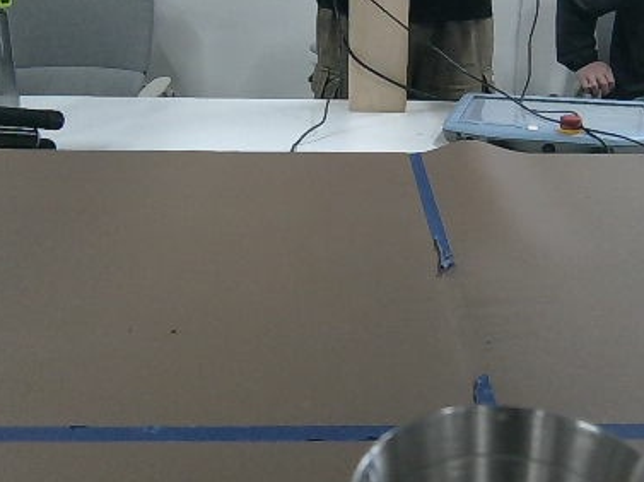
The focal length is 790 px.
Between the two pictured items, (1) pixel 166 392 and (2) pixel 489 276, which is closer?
(1) pixel 166 392

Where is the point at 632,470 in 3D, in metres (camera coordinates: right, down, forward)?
(0.053, 0.039, 0.135)

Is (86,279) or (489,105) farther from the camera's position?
(489,105)

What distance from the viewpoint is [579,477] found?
0.471 ft

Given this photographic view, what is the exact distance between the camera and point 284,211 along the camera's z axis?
55.6 centimetres

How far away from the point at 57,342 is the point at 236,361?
89 millimetres

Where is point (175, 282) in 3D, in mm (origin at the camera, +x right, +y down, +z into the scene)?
(-82, 23, 453)

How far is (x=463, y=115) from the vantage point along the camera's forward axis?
3.712 feet

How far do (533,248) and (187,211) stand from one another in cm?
23.6

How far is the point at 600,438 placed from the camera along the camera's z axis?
141mm

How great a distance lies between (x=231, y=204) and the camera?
57.1 centimetres

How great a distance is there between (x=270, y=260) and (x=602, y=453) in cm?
34.9

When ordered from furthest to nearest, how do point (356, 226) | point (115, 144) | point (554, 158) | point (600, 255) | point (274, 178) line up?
point (115, 144) → point (554, 158) → point (274, 178) → point (356, 226) → point (600, 255)

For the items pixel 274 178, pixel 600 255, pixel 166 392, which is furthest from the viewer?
pixel 274 178

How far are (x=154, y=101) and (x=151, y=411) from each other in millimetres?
1077

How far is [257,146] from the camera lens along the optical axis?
1.088 m

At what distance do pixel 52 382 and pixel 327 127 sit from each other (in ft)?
2.848

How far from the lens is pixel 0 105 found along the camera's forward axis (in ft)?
3.411

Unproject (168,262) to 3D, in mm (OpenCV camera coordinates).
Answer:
(-90, 12, 477)

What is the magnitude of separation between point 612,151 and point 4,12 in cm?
79.9

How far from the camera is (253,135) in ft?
3.764

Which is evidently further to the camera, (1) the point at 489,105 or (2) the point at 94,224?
(1) the point at 489,105

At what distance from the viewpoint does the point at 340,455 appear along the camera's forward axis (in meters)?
0.310
